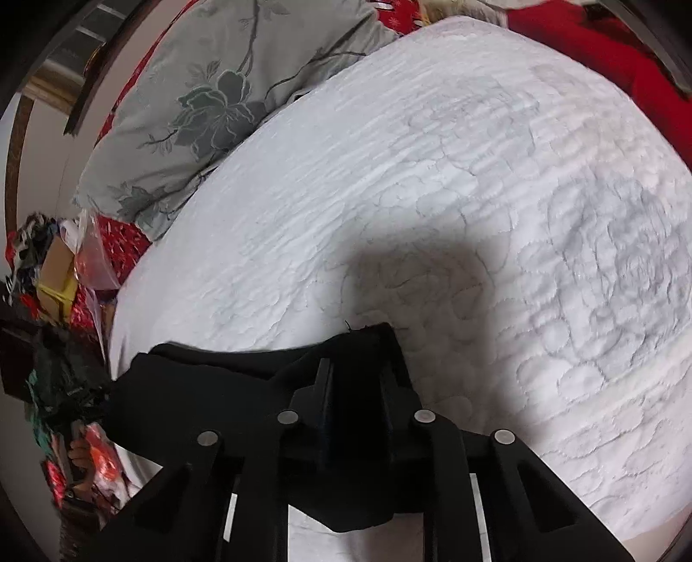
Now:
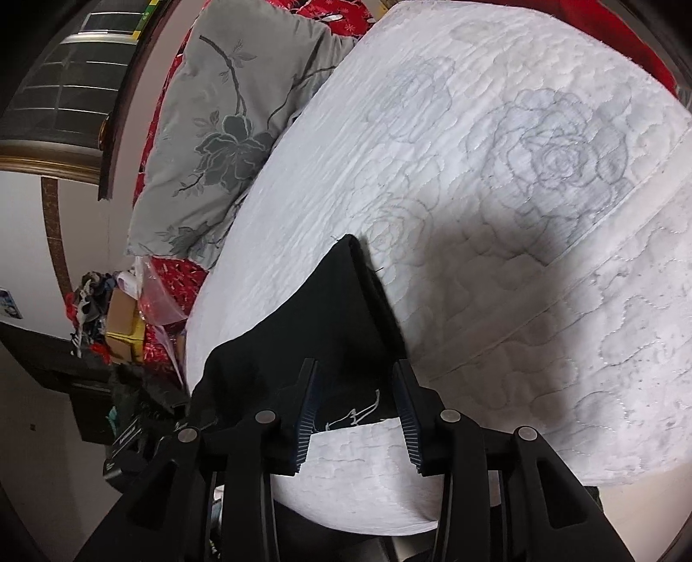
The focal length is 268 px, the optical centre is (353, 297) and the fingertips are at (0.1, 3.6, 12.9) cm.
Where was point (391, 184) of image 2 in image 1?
[438, 218]
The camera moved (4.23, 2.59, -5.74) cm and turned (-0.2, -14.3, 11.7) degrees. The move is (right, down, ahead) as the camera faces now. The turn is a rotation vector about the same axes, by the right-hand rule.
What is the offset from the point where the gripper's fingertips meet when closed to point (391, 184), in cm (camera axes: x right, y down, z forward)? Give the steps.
In image 1: (438, 218)
Lens distortion: small
Corrected for the turn = (438, 218) rotated by (0.2, 14.3, -11.7) degrees = (498, 183)
Shift in x = 498 - 391 = 107 px
Pixels from centre = 498 - 353 = 145 px
Depth = (focal length * move right - pixels from centre * move ahead) / shift = (268 * 4.23 - 145 * (-5.74)) / 107 = (1133.64 - (-832.3)) / 107 = 1965.94 / 107 = 18.4 cm
Right of the camera ~ 2.8 cm
Down from the camera ~ -8.3 cm
Offset = (right, down, depth) - fingertips = (2.8, -8.3, 18.4) - (0.1, 3.6, 12.9) = (2.7, -11.9, 5.5) cm
Is that point where the fingertips would close? no
